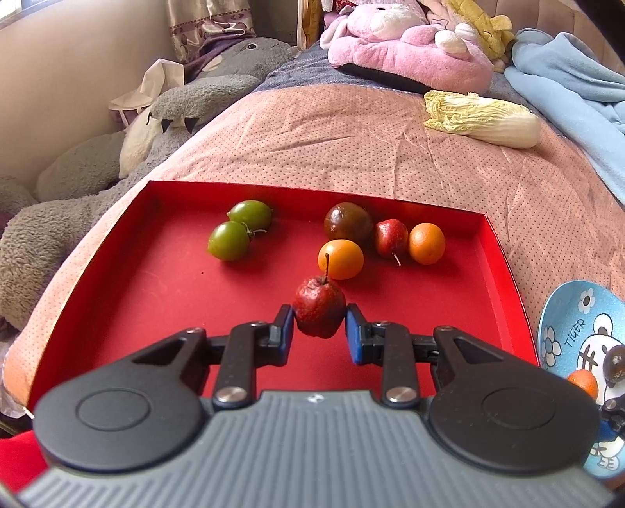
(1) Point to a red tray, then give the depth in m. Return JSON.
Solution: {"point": [156, 297], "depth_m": 0.20}
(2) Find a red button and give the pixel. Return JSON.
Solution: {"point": null}
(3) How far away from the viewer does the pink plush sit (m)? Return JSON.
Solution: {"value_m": 0.45}
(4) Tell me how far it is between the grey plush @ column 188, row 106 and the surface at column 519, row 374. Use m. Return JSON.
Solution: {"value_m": 0.83}
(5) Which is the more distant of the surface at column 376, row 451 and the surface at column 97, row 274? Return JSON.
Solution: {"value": "surface at column 97, row 274"}
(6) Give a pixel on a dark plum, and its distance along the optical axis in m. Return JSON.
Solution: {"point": [348, 222], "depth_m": 0.23}
